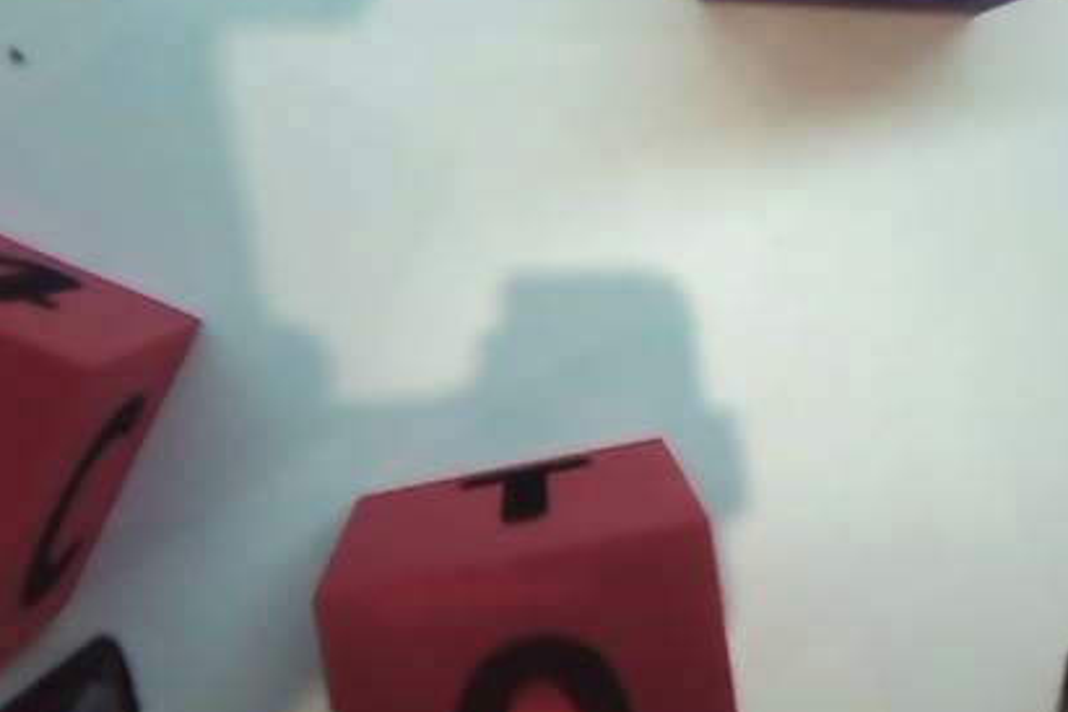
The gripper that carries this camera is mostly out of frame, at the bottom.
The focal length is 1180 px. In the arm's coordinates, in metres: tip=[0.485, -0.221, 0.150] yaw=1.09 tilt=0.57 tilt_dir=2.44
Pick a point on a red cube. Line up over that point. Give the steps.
Red cube: at (523, 650)
Going straight down, the gripper lands at: (567, 526)
Error right in the image ≈ -0.005 m
Error up in the image ≈ -0.015 m
Image right, in the arm's axes = (cos(yaw), sin(yaw)) = (cos(1.09), sin(1.09)) = (0.462, 0.887)
Image up, in the arm's axes = (-sin(yaw), cos(yaw)) = (-0.887, 0.462)
Move = error right · image right + error up · image up = -0.005 · (0.462, 0.887) + (-0.015) · (-0.887, 0.462) = (0.011, -0.011) m
Goal = tip + move = (0.485, -0.221) + (0.011, -0.011) = (0.496, -0.232) m
Length of the move = √(0.011² + (-0.011)²) = 0.016 m
Lined up already (within 0.02 m)? 0.016 < 0.02, so yes
